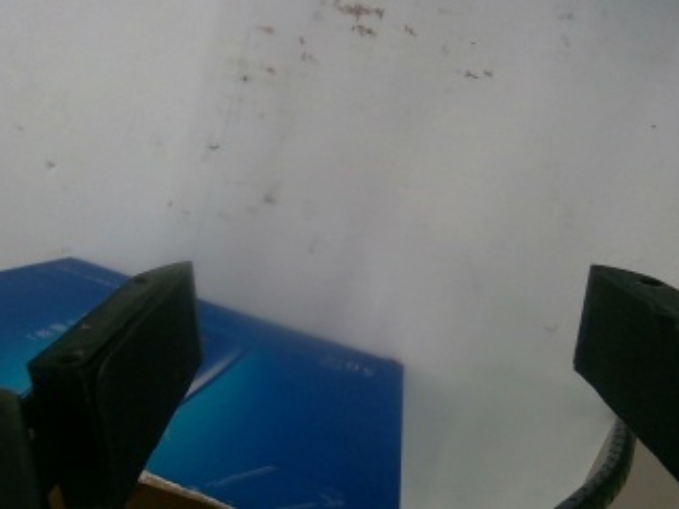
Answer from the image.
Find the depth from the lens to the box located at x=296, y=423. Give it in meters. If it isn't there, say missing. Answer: Around 0.21 m.
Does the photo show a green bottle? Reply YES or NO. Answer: NO.
